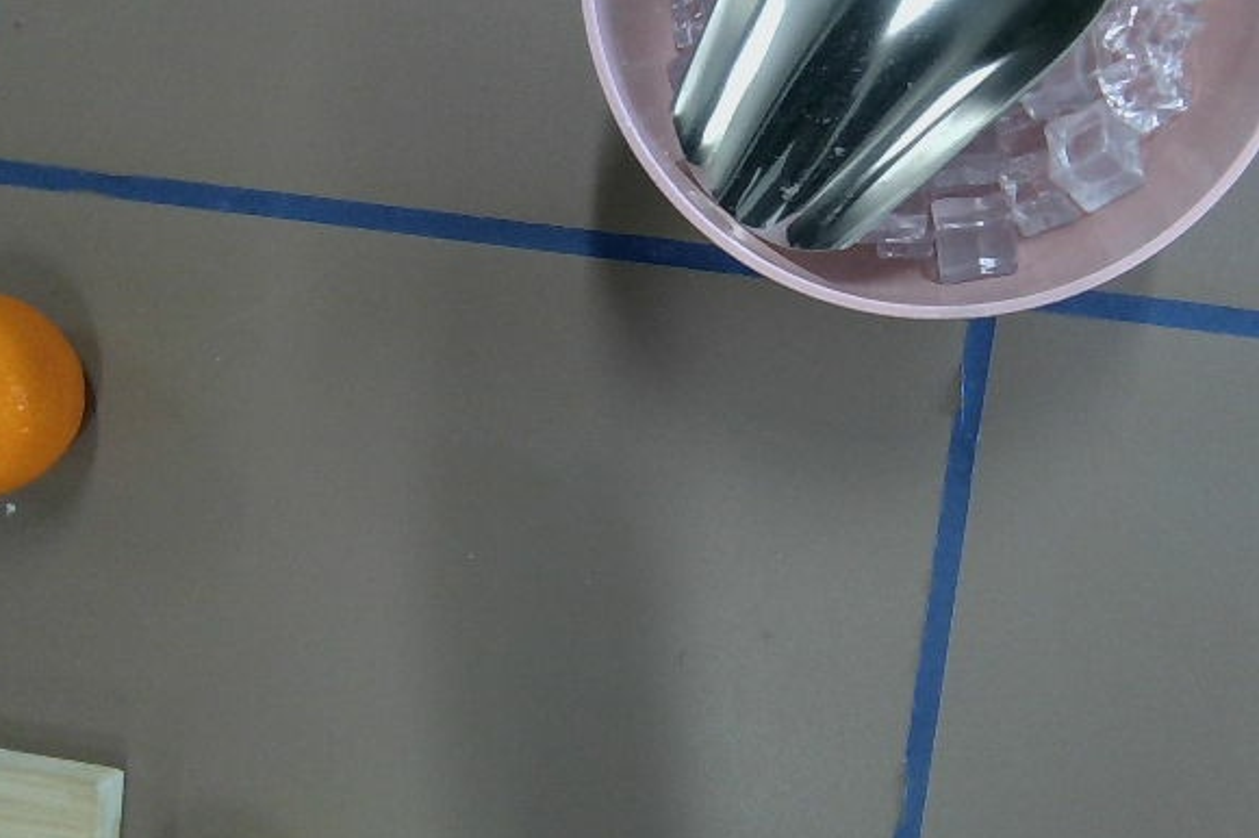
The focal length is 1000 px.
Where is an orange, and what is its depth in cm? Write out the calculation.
Position in the image: (31, 389)
Endpoints: (30, 307), (30, 480)
Size in pixels = 480 - 307 = 173 px
True size ~ 6.5 cm
Distance = focal length * true size / size in pixels = 1000 * 6.5 / 173 = 37.6 cm
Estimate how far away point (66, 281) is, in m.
0.40
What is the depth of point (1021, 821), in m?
0.39
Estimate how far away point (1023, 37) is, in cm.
28.6
